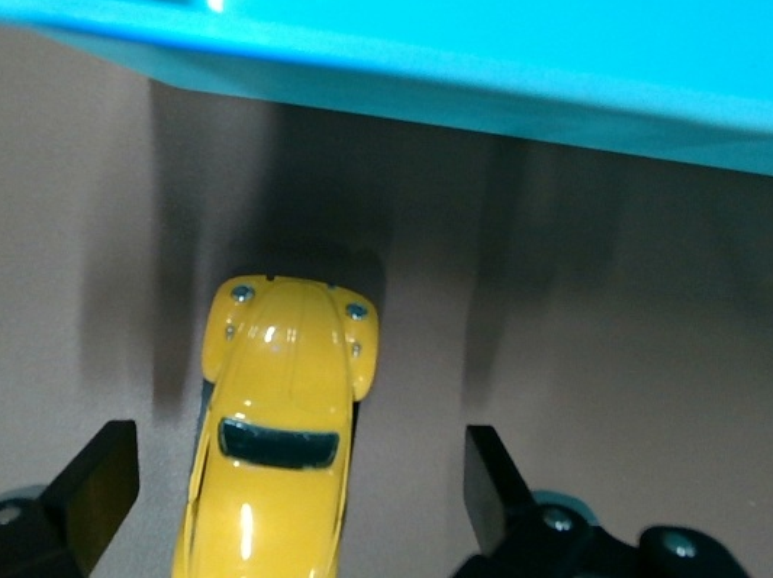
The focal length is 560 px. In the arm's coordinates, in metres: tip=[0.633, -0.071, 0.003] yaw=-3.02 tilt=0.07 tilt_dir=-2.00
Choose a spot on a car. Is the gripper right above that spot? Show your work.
Car: at (289, 352)
Spot straight below the gripper: (306, 436)
Gap right in the image ≈ -0.004 m
Gap up in the image ≈ 0.028 m
Image right, in the arm's axes = (cos(yaw), sin(yaw)) = (cos(-3.02), sin(-3.02)) = (-0.993, -0.121)
Image up, in the arm's axes = (-sin(yaw), cos(yaw)) = (0.121, -0.993)
Move = gap right × image right + gap up × image up = -0.004 × (-0.993, -0.121) + 0.028 × (0.121, -0.993) = (0.007, -0.027) m
Target = tip + move = (0.633, -0.071) + (0.007, -0.027) = (0.640, -0.098) m
Distance to move = √(0.007² + (-0.027)²) = 0.028 m
Lined up (within 0.02 m)? 0.028 ≥ 0.02, so no
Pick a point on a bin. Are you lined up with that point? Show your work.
Bin: at (615, 16)
Spot straight below the gripper: (306, 436)
Gap right in the image ≈ 0.108 m
Gap up in the image ≈ 0.131 m
Image right, in the arm's axes = (cos(yaw), sin(yaw)) = (cos(-3.02), sin(-3.02)) = (-0.993, -0.121)
Image up, in the arm's axes = (-sin(yaw), cos(yaw)) = (0.121, -0.993)
Move = gap right × image right + gap up × image up = 0.108 × (-0.993, -0.121) + 0.131 × (0.121, -0.993) = (-0.091, -0.143) m
Target = tip + move = (0.633, -0.071) + (-0.091, -0.143) = (0.542, -0.214) m
Distance to move = √((-0.091)² + (-0.143)²) = 0.169 m
Lined up (within 0.02 m)? 0.169 ≥ 0.02, so no
